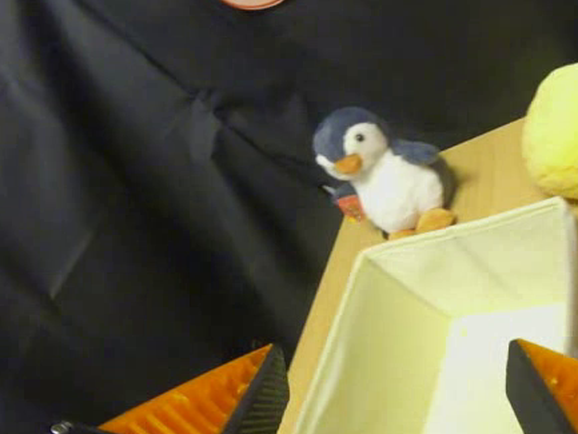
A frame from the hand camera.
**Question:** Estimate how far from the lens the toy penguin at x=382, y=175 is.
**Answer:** 53.2 centimetres.

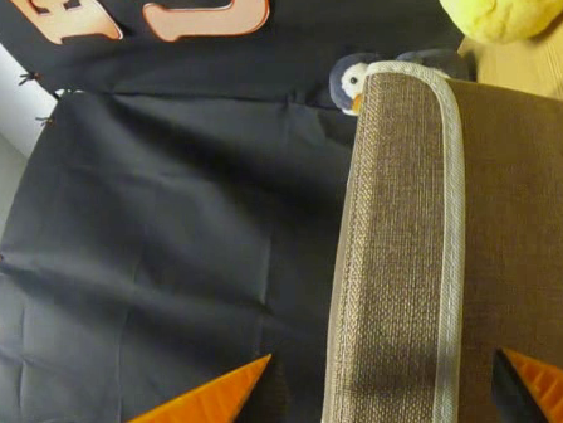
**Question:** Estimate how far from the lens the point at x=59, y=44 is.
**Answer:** 97.7 centimetres.

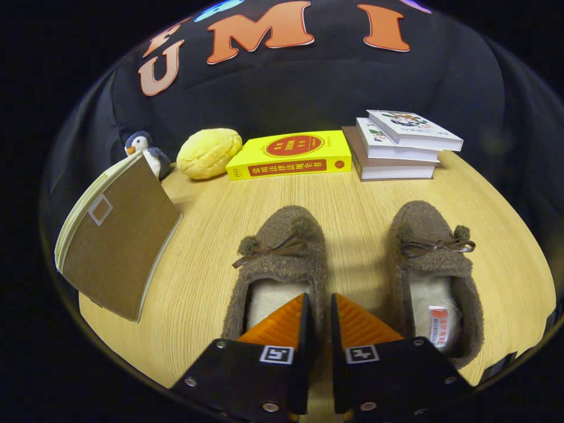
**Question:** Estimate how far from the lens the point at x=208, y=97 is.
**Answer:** 53.9 centimetres.

